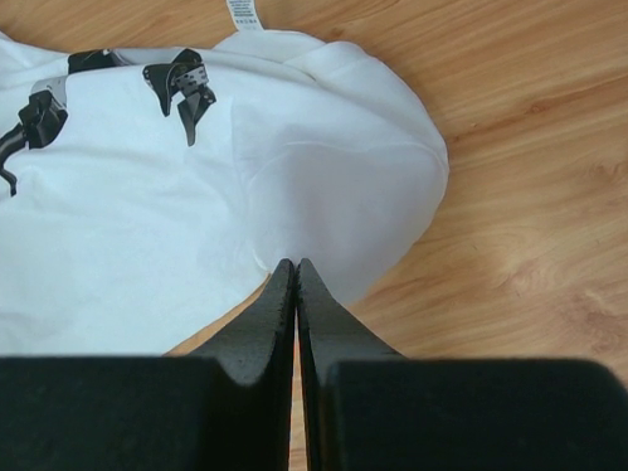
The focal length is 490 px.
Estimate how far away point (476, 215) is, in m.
0.337
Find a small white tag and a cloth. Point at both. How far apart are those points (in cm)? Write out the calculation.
Small white tag: at (239, 3), depth ~ 37.4 cm
Cloth: at (134, 233), depth ~ 43.4 cm
Gap across the image ~ 20.8 cm
Depth gap = 43.4 - 37.4 = 6.0 cm
Distance = sqrt(gap across the image**2 + depth gap**2) = sqrt(20.8**2 + 6.0**2) = 21.6 cm
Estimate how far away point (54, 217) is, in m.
0.468
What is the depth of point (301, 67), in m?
0.360
